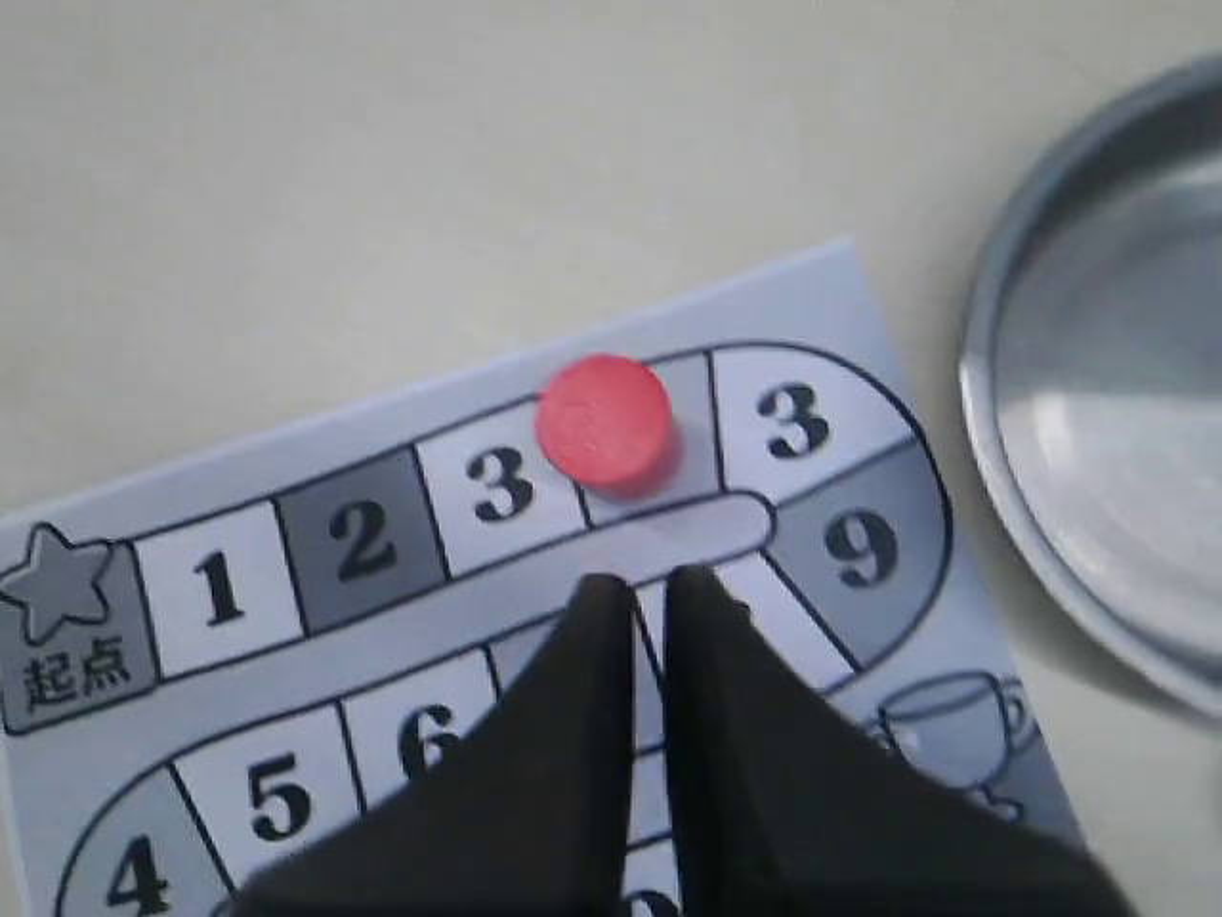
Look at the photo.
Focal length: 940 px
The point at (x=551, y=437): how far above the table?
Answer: approximately 5.6 cm
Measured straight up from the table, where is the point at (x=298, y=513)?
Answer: approximately 0.0 cm
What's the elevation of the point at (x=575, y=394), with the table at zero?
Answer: approximately 5.6 cm
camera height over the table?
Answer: approximately 27.9 cm
